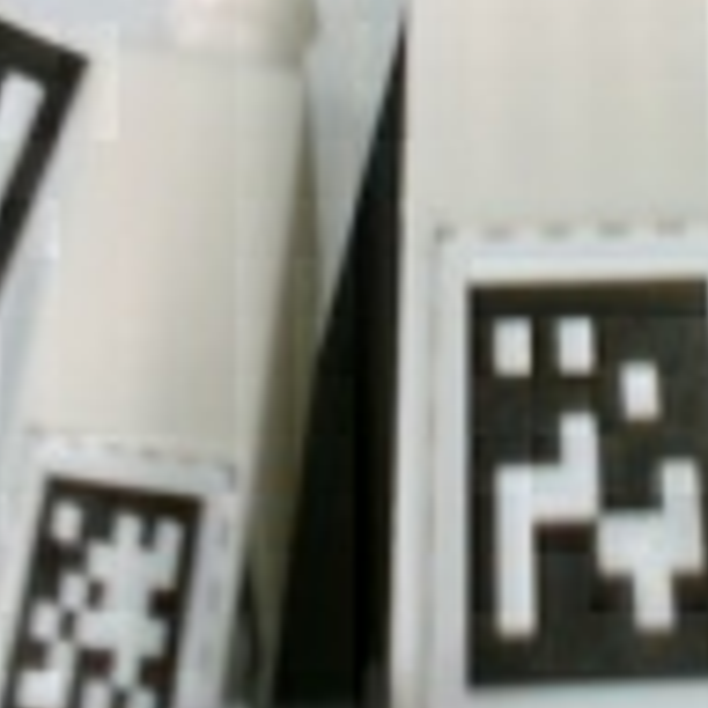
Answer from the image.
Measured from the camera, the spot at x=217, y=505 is 15.2 cm away.
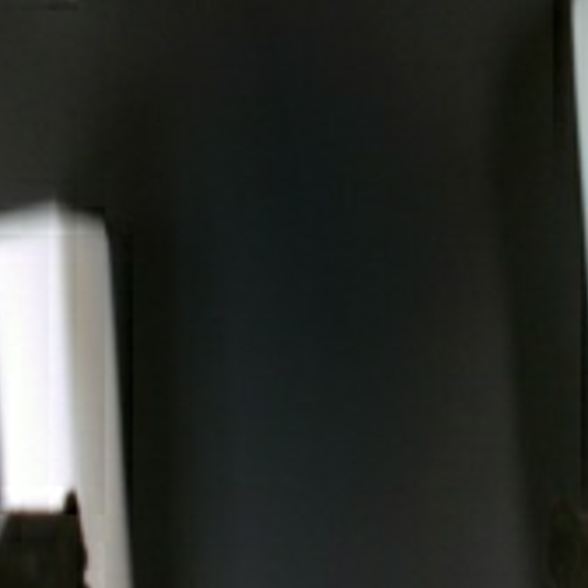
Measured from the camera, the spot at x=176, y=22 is 16.9 cm away.
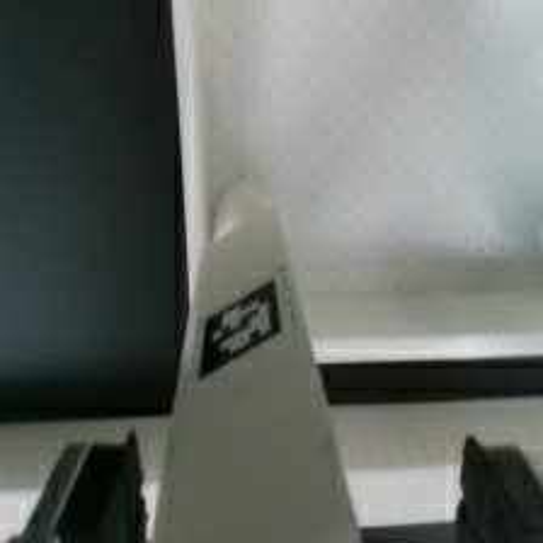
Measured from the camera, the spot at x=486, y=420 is 21.2 cm away.
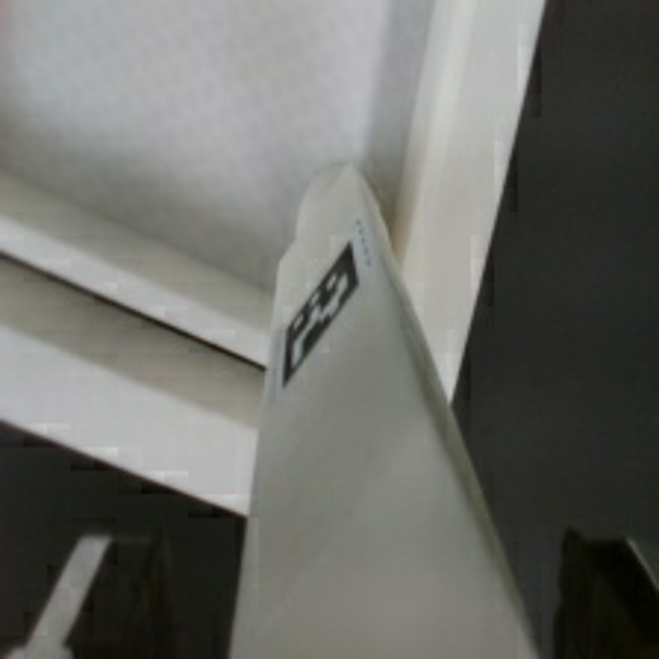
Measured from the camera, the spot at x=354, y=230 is 11.1 cm away.
